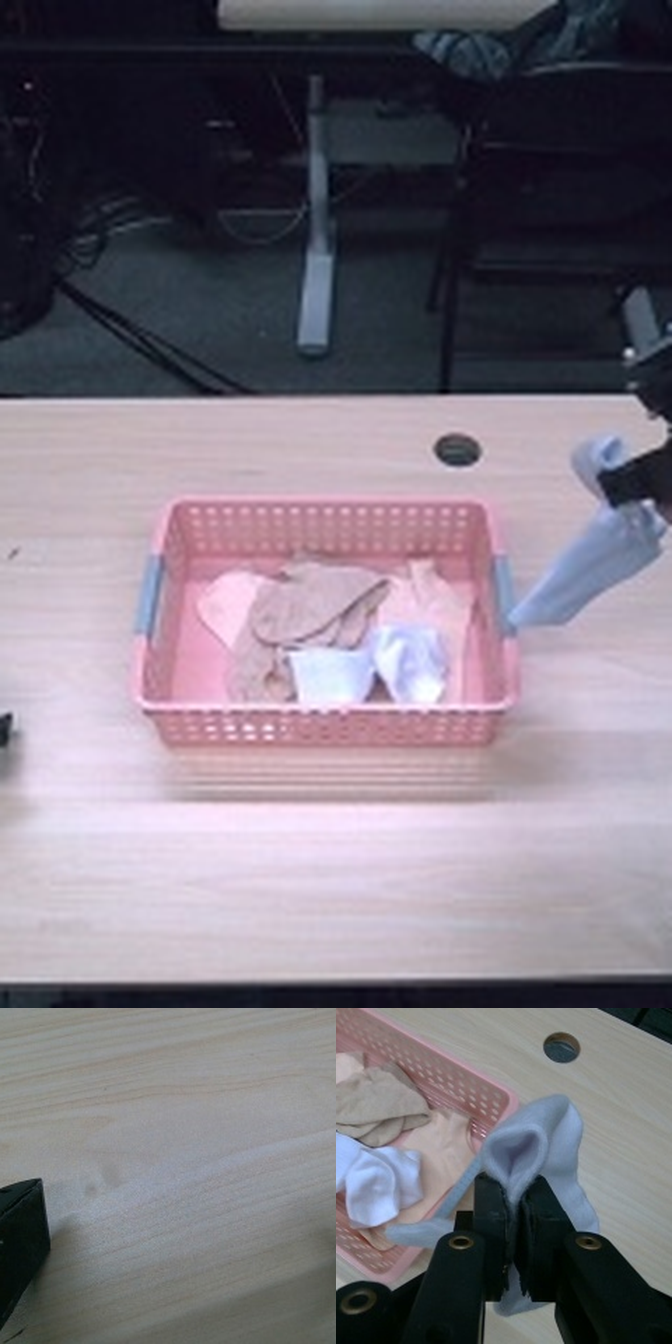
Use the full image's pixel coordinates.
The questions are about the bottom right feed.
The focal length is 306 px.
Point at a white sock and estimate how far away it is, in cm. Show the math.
Location: (361, 1179)
Edges: (351, 1222), (370, 1149)
Size in pixels = √((370 − 351)² + (1222 − 1149)²) = 75 px
True size ≈ 7.6 cm
Depth = focal length × true size / size in pixels = 306 × 7.6 / 75 = 31.0 cm
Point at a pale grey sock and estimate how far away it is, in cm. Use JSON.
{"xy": [538, 1141], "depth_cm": 9.4}
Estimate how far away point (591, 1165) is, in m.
0.358
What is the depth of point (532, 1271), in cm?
7.9
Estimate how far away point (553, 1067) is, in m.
0.394
